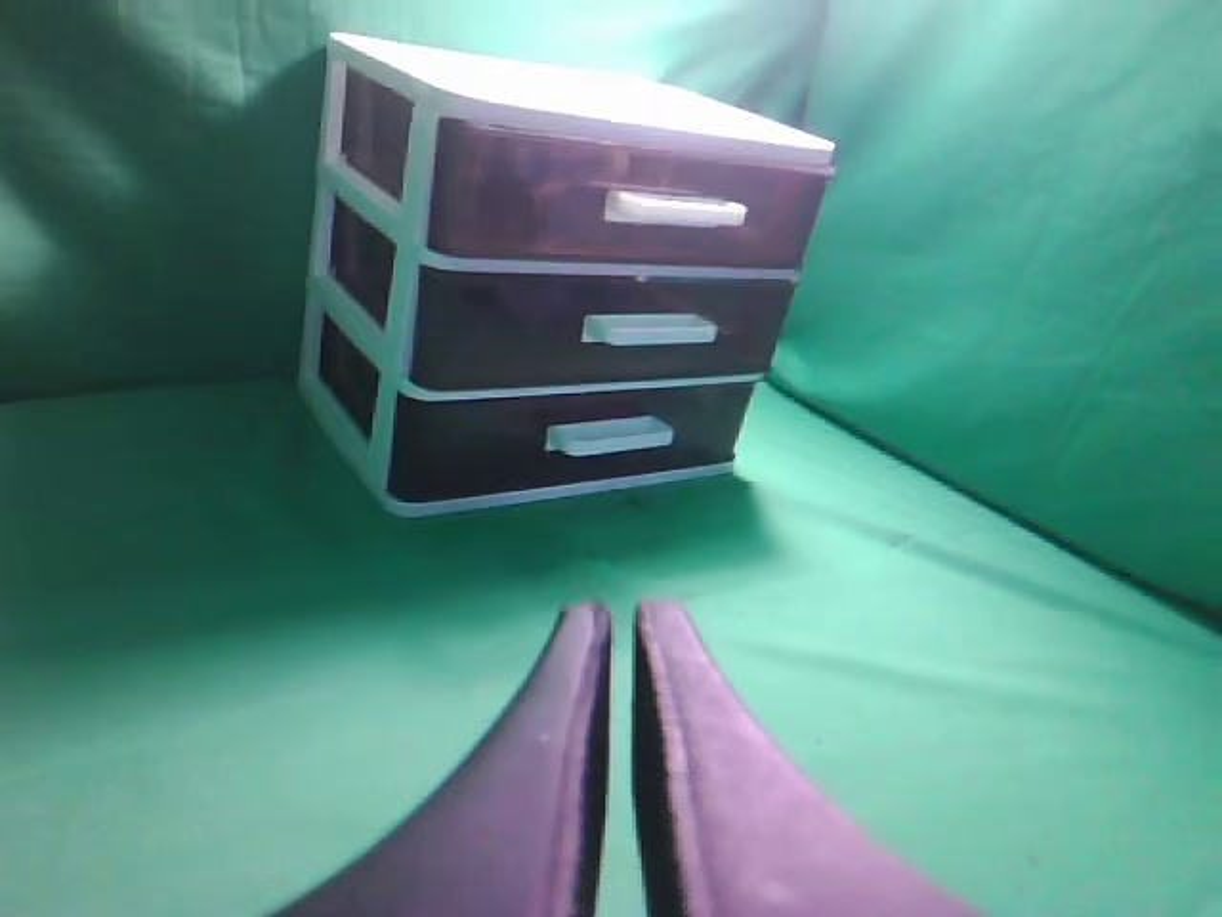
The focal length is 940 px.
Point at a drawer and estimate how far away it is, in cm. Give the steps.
Pixel: (611, 195)
Endpoints: (617, 261), (633, 146)
Apparent size = sqrt((633 - 617)**2 + (261 - 146)**2) = 116 px
True size ~ 7.9 cm
Depth = focal length * true size / apparent size = 940 * 7.9 / 116 = 64.0 cm
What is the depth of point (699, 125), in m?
0.690
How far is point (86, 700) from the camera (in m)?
0.464
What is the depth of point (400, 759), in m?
0.473
